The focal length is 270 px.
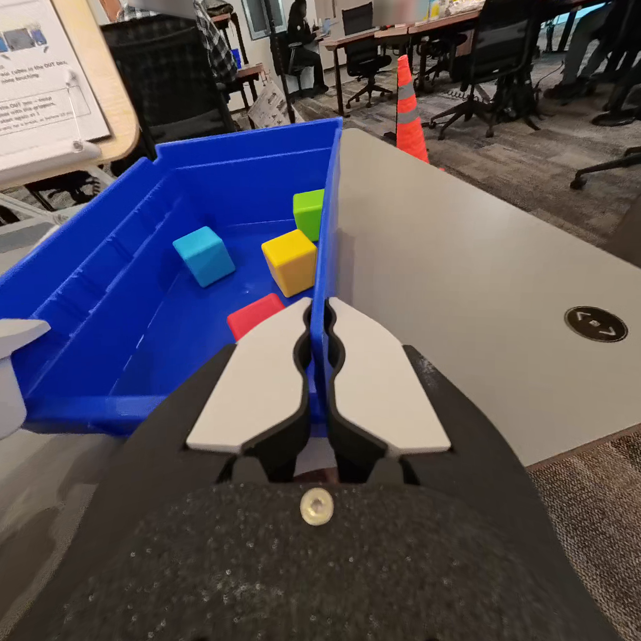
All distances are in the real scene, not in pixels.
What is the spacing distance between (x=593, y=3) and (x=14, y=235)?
3725 mm

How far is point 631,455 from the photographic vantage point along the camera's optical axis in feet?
2.313

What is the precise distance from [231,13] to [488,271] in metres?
4.084

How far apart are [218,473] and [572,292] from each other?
0.927ft

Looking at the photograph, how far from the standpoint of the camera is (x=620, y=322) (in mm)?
193

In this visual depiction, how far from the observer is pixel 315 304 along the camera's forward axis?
4.80 inches

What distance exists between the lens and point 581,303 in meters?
0.209

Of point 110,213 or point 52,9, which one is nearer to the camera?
point 110,213

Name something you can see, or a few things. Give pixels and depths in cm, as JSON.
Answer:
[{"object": "light blue cube", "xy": [204, 255], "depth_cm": 26.7}, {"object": "orange cone", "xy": [409, 114], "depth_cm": 153.2}, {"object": "round black button", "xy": [595, 324], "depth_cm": 19.5}]

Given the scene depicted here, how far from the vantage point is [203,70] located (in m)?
1.403

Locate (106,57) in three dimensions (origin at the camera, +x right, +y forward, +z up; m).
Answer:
(-0.278, 0.349, 0.341)

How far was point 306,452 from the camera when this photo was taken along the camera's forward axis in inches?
6.74

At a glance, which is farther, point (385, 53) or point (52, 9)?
point (385, 53)

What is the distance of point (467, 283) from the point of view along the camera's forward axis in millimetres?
246

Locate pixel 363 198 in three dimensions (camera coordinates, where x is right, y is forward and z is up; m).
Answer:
(0.064, 0.398, 0.180)

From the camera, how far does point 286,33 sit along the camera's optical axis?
4466 mm

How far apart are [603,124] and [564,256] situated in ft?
9.938

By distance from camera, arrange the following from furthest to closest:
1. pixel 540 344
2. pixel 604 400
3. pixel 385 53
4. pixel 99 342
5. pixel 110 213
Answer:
pixel 385 53, pixel 110 213, pixel 99 342, pixel 540 344, pixel 604 400
